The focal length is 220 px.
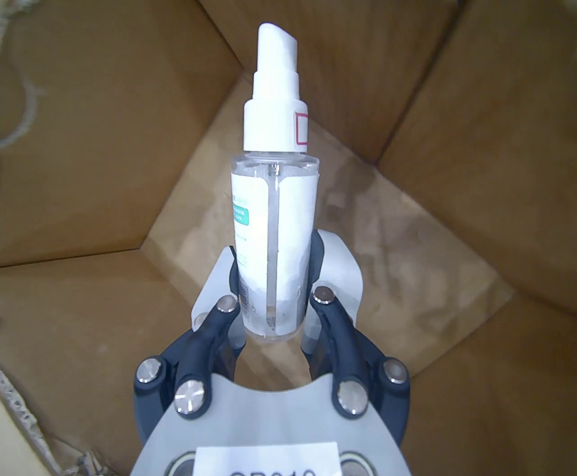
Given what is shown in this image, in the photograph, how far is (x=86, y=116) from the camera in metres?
0.115

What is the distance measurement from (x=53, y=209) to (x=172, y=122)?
4.05 inches

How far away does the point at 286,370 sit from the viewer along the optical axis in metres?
0.212

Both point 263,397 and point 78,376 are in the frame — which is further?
point 78,376

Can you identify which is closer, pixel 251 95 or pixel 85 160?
pixel 85 160

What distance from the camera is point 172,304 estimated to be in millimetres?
221

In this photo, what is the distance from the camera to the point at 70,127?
11.2 centimetres

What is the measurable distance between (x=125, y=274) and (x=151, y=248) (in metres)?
0.043

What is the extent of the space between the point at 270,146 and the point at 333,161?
4.50 inches

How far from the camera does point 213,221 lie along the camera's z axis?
21.8cm

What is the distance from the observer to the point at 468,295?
16.1 cm

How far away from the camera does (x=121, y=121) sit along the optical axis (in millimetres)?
132

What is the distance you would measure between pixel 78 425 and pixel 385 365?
0.168m

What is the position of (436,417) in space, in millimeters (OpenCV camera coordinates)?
(100, 121, 142)

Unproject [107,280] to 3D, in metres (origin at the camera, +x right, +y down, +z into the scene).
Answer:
(-0.164, 0.040, 0.188)

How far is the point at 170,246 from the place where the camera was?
0.774ft

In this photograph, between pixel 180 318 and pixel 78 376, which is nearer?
pixel 78 376

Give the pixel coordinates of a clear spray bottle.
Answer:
[272,212]
